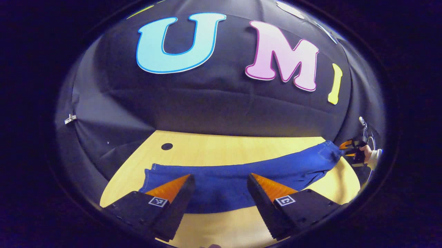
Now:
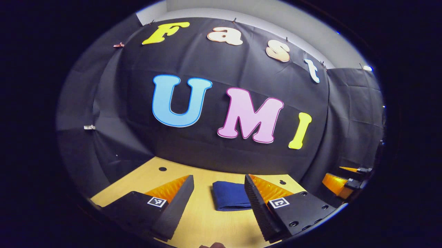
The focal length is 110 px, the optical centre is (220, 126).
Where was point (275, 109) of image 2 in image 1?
[312, 51]
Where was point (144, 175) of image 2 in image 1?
[144, 160]
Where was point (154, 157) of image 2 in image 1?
[155, 131]
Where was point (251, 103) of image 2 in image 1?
[285, 39]
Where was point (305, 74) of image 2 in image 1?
out of view
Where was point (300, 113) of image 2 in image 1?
[333, 64]
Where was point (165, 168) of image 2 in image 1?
[171, 145]
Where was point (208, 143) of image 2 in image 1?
[232, 91]
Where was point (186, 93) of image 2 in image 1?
[189, 28]
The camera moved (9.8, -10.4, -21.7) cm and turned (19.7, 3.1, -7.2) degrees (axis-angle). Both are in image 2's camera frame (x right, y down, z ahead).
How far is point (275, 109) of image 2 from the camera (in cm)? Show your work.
Same point in image 1: (312, 51)
Lens distortion: too large to triangulate
Estimated depth ≈ 56.6 cm
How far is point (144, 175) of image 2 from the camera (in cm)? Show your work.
Same point in image 1: (144, 160)
Lens distortion: too large to triangulate
Estimated depth ≈ 46.1 cm
